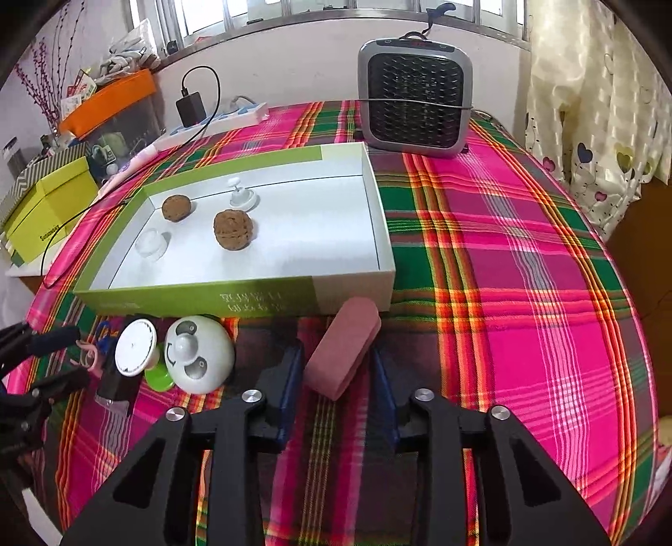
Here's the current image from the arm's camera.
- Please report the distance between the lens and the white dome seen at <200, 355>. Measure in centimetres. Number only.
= 11.5
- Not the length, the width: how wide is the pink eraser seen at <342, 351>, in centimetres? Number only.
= 2.0
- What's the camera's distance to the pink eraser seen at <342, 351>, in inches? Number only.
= 4.3
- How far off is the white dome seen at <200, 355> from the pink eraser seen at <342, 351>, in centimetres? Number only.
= 7.3
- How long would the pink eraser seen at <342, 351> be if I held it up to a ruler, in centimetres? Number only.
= 5.0
